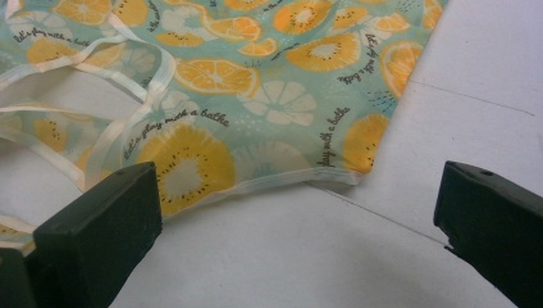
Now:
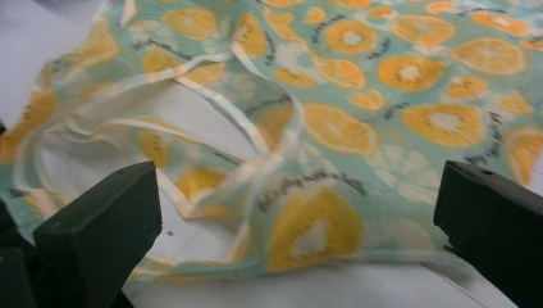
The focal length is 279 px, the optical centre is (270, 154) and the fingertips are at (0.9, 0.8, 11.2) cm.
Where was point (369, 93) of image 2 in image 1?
[264, 42]
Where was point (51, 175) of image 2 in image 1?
out of view
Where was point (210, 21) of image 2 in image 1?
[107, 4]
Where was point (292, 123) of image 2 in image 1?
[158, 74]
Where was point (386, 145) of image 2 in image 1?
[266, 83]
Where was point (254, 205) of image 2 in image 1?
[122, 157]
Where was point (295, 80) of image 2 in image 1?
[181, 41]
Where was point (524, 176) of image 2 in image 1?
[400, 87]
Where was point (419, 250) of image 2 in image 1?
[297, 170]
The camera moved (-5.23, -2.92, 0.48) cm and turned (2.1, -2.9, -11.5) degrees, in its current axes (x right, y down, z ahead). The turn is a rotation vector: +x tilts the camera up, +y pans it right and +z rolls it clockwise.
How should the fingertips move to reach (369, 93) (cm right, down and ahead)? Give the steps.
Match in image 1: (264, 42)
Lens distortion: small
Without the rotation = (264, 42) rotated by (-2.1, 2.9, 11.5) degrees = (299, 56)
Shift in x = 299 - 369 = -70 px
Pixels from centre = 299 - 270 = 29 px
Depth = (focal length × move right - pixels from centre × move ahead) / shift = (279 × (-5.23) - 29 × 0.48) / (-70) = (-1459.17 - 13.92) / (-70) = -1473.09 / (-70) = 21.0 cm
Right of the camera = (x - centre x) × depth / focal length = (369 - 270) × 21.0 / 279 = 7.5 cm
Down from the camera = (y - centre y) × depth / focal length = (93 - 154) × 21.0 / 279 = -4.6 cm
Offset = (right, down, depth) - fingertips = (7.5, -4.6, 21.0) - (0.9, 0.8, 11.2) = (6.6, -5.4, 9.8) cm
Between the fingers? no
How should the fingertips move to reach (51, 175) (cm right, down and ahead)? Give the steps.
Match in image 1: out of view, so can't triangulate
Estimated depth ≈ 18.1 cm
Right of the camera ≈ -14.4 cm
Down from the camera ≈ 1.4 cm
Offset = (right, down, depth) - fingertips = (-14.4, 1.4, 18.1) - (0.9, 0.8, 11.2) = (-15.3, 0.6, 6.9) cm
Between the fingers? no
